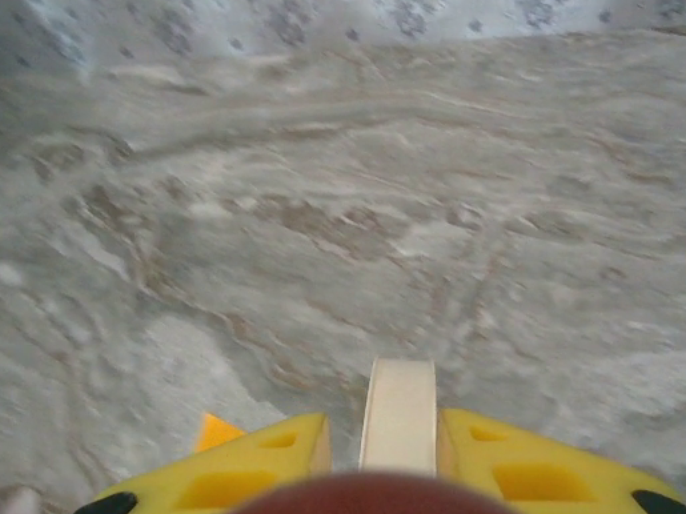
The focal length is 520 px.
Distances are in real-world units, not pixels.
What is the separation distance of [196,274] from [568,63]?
36.0cm

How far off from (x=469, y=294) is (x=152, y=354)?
21.0 centimetres

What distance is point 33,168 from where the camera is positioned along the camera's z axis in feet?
1.565

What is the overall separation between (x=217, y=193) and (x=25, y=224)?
0.161m

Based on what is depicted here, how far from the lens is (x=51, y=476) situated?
316 mm

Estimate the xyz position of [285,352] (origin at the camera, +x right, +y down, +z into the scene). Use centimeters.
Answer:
(-3.6, 6.0, 33.4)

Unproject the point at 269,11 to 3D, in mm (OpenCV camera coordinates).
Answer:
(-68, -229, 479)

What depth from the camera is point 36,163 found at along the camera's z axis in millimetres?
480

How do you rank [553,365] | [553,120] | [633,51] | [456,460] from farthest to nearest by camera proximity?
[633,51]
[553,120]
[553,365]
[456,460]

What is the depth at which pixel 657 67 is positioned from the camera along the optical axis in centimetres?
42.1

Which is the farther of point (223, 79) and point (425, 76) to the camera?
point (223, 79)

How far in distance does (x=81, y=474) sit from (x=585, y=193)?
371mm

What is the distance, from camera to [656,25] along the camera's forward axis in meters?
0.449

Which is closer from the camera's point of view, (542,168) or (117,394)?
(117,394)

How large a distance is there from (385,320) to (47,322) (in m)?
0.239

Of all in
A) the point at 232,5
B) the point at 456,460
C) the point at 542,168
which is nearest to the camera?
the point at 456,460

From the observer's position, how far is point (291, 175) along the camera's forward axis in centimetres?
42.0

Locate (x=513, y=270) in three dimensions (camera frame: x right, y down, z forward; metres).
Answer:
(0.113, 0.009, 0.338)

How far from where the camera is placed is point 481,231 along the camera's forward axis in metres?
0.360

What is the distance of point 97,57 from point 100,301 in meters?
0.296

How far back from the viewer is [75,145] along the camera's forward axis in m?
0.485

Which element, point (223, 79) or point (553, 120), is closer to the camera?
point (553, 120)

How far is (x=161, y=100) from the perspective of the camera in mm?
504
